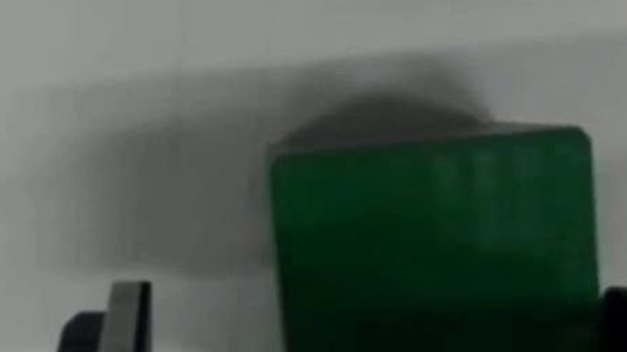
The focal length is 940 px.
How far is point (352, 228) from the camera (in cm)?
14.9
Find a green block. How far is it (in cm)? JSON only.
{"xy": [439, 277], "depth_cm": 14.8}
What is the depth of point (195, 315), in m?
0.202
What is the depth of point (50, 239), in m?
0.203
